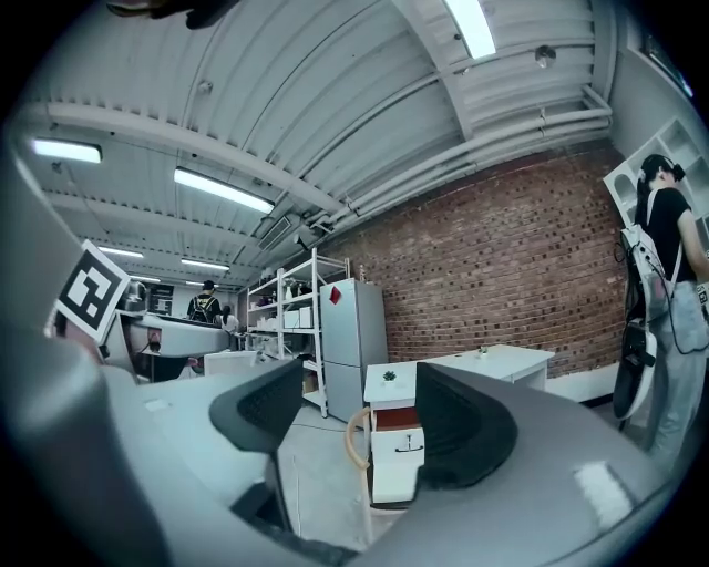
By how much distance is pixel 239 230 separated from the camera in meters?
2.820

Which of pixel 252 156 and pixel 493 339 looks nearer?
pixel 493 339

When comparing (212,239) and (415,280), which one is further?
(212,239)

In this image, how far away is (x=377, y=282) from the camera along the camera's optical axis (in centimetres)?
209.7

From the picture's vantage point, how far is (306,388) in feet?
5.956

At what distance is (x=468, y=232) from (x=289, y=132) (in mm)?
2022

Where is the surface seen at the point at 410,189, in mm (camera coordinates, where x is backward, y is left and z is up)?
(-1705, -583, 1040)

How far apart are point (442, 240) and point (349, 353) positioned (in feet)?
4.822

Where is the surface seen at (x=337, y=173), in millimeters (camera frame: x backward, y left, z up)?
(-1859, 267, 1353)

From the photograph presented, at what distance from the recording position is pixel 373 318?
1717 mm

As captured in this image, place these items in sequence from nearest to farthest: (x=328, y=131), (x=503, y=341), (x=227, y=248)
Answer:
(x=503, y=341), (x=328, y=131), (x=227, y=248)

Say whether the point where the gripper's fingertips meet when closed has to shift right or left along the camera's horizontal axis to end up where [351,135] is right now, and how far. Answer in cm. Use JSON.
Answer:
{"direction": "left", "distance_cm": 6.4}

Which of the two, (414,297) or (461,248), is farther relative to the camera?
(414,297)

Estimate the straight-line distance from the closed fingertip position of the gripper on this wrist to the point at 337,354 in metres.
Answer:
1.629

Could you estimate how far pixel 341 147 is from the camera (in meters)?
1.514

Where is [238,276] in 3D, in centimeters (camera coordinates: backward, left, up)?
(-497.3, 407.9, 19.0)

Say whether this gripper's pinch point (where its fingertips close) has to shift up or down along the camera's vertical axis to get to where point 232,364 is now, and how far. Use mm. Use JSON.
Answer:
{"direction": "down", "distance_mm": 618}

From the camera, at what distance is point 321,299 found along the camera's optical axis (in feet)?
5.935

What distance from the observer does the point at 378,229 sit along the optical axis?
2.182m

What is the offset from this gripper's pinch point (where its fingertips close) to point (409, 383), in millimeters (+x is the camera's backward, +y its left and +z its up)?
(-691, -279, -495)

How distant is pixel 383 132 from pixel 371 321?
6.395 ft

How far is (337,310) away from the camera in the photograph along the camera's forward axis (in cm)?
164.3

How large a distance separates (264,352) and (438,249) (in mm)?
3184

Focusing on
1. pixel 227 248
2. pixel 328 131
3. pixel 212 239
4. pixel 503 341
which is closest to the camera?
pixel 503 341

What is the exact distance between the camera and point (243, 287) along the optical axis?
5438 millimetres

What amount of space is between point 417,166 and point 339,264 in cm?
150.8

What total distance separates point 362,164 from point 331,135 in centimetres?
51.9
